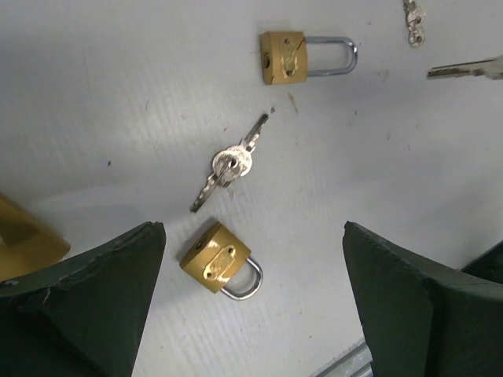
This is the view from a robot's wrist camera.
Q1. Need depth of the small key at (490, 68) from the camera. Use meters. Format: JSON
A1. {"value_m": 0.119}

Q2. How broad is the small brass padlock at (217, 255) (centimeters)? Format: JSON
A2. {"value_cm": 3.5}

